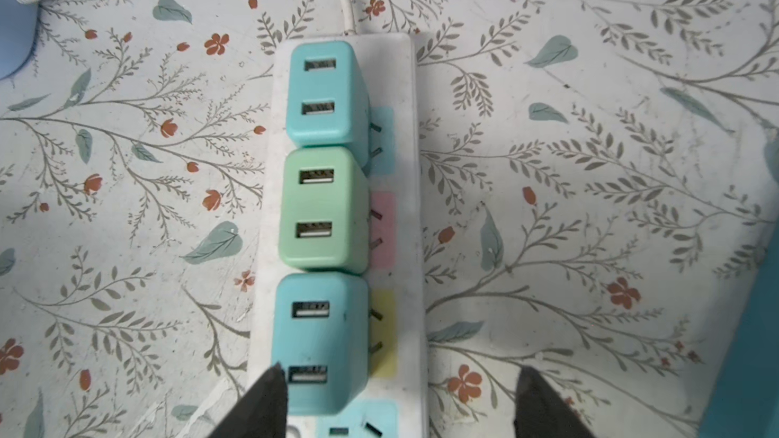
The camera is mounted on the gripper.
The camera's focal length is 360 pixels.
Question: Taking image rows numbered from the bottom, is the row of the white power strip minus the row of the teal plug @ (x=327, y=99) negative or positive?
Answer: negative

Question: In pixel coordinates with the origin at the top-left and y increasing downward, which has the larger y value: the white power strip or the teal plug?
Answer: the white power strip

